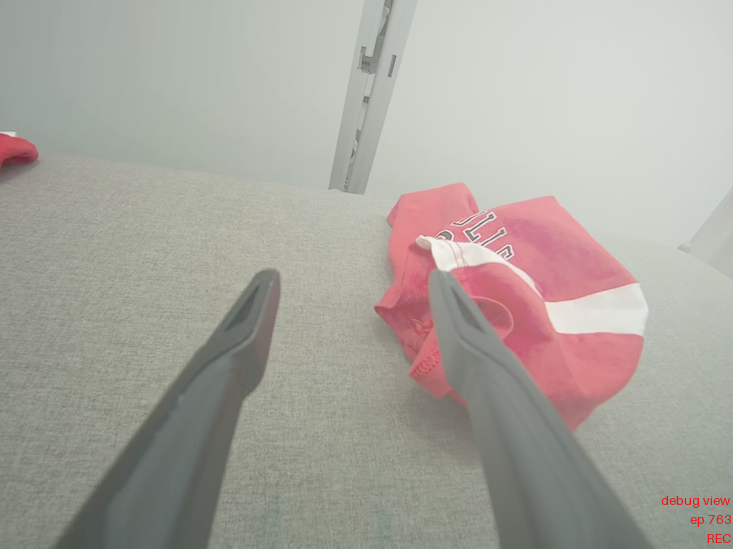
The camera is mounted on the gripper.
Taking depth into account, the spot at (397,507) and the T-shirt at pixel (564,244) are eighteen centimetres apart.
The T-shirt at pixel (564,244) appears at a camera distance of twenty-four centimetres.
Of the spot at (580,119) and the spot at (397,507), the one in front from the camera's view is the spot at (397,507).
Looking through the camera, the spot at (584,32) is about sixty-six centimetres away.
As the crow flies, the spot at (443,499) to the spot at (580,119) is eighty-two centimetres.
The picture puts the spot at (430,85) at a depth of sixty-six centimetres.
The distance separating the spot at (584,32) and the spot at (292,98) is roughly fifty-three centimetres.
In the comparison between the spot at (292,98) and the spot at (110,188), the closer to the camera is the spot at (110,188).
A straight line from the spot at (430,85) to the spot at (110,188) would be fifty-five centimetres long.
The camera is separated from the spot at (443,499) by eighteen centimetres.
